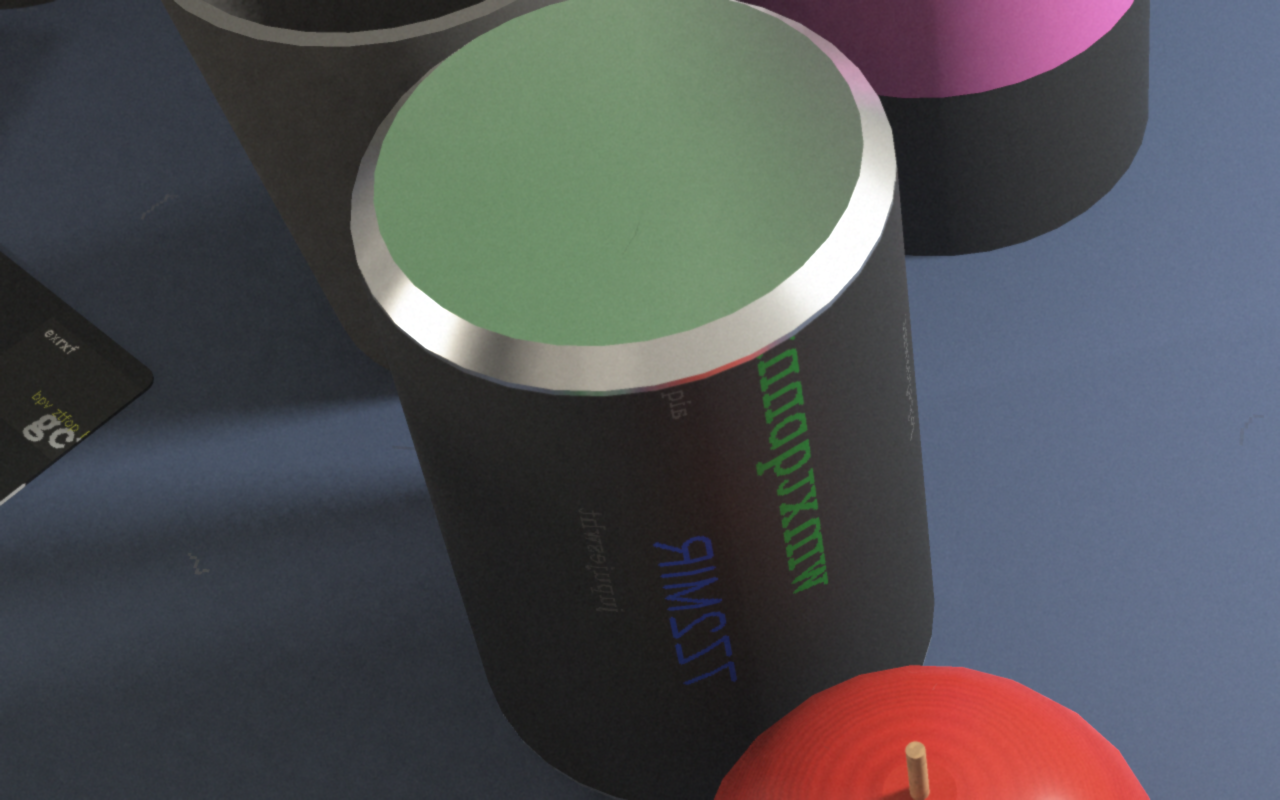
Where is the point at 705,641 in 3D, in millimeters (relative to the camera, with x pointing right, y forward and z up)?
(9, 388, -34)

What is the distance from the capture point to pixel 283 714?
0.449 m

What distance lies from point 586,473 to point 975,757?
2.47 inches

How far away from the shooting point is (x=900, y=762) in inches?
14.02

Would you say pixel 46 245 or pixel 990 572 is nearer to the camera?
pixel 990 572

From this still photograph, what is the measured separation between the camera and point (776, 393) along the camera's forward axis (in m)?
0.353

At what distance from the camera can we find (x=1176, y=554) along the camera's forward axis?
446mm

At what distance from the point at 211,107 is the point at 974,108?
16.3 cm

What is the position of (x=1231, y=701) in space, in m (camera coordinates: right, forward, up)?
(0.092, 0.427, -0.047)

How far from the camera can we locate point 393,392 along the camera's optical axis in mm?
491

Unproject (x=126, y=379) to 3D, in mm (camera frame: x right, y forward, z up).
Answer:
(-94, 500, 4)

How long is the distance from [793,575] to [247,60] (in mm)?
118

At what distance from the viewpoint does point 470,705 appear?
0.446 meters

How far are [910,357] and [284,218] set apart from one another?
5.22 inches

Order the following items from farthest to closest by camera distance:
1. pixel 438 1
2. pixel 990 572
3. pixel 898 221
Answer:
pixel 438 1
pixel 990 572
pixel 898 221

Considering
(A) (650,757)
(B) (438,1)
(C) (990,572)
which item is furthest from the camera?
(B) (438,1)

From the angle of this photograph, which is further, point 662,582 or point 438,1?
point 438,1

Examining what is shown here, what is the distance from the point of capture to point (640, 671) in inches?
15.51

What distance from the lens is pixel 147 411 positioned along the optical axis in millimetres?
496

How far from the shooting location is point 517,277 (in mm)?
354

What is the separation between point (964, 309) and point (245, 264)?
136 mm

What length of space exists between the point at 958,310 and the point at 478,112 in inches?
5.44

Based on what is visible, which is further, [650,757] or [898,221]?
[650,757]
